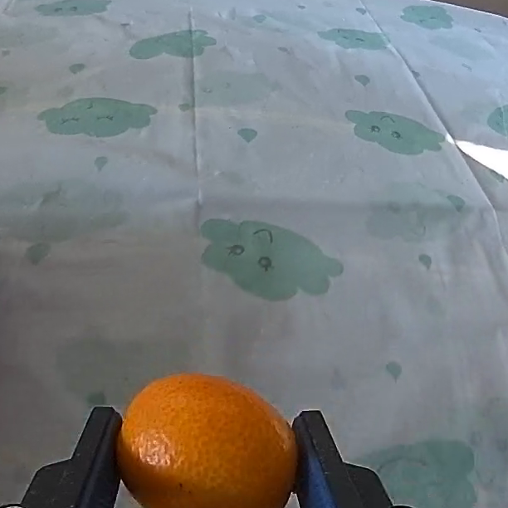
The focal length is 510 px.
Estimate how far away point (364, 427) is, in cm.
18.8
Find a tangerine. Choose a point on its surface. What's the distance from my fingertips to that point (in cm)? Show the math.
Where the fingertips would meet: at (203, 422), depth ≈ 13.1 cm
Tangerine: at (209, 502), depth ≈ 9.4 cm
Forward = object depth - fingertip depth = 9.4 - 13.1 = -3.7 cm
Right of the fingertips ≈ 0.1 cm
Down from the fingertips ≈ 0.7 cm
Distance = sqrt(forward^2 + right^2 + down^2) = sqrt((-3.7)^2 + 0.1^2 + 0.7^2) = 3.8 cm
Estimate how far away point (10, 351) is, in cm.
20.1
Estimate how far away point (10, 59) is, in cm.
33.7
